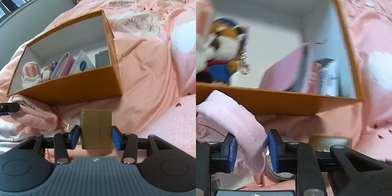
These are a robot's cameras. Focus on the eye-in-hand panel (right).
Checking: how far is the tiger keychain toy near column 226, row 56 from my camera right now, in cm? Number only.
24.4

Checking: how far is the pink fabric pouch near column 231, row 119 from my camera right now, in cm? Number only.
12.8

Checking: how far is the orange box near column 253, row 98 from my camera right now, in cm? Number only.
21.6

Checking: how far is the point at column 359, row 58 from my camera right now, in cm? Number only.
50.2

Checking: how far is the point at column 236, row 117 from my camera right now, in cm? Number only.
13.1

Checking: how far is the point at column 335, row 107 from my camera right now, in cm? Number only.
32.6

